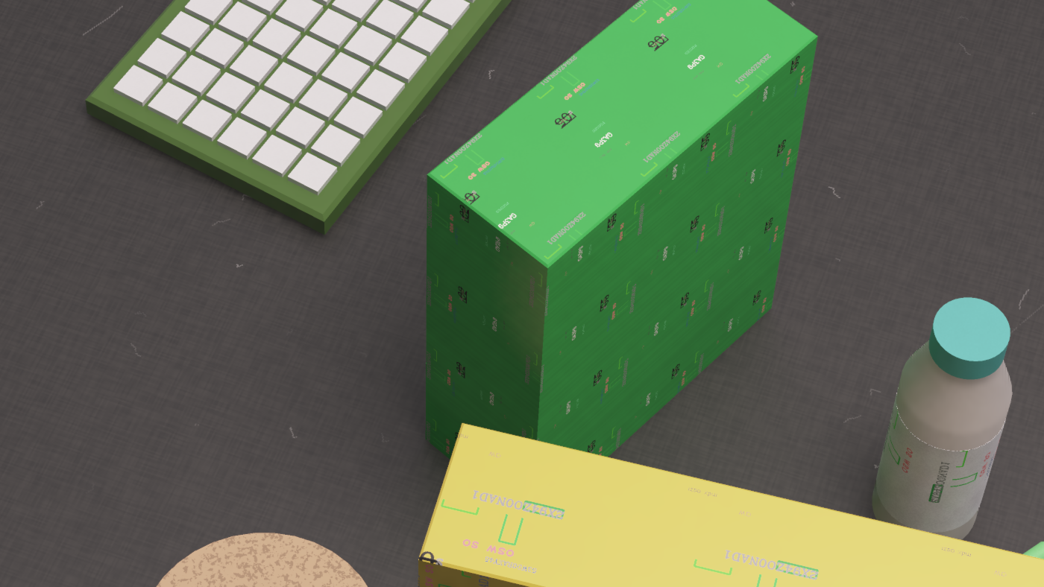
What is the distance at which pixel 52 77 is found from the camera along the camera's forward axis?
1406mm

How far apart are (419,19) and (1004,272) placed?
29.4 centimetres

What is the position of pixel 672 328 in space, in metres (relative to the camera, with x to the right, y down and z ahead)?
(0.063, 0.014, 1.260)

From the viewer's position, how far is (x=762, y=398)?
1.316 m

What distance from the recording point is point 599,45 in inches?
46.46

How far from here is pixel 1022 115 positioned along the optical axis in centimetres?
141.0

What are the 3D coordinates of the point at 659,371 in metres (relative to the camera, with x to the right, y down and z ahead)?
(0.058, 0.033, 1.280)

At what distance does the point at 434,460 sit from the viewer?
1293 millimetres

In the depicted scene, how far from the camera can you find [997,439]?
1221 millimetres

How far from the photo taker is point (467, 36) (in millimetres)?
1410

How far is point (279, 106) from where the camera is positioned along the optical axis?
4.521 feet

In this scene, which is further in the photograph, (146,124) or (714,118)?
(146,124)

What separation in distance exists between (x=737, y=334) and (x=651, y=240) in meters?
0.158

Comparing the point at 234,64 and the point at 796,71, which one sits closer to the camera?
the point at 796,71

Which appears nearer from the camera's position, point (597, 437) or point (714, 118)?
point (714, 118)

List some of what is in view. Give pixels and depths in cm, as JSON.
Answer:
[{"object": "bottle", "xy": [946, 422], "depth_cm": 119.6}]

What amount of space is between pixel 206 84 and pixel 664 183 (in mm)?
306

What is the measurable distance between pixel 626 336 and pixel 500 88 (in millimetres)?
223
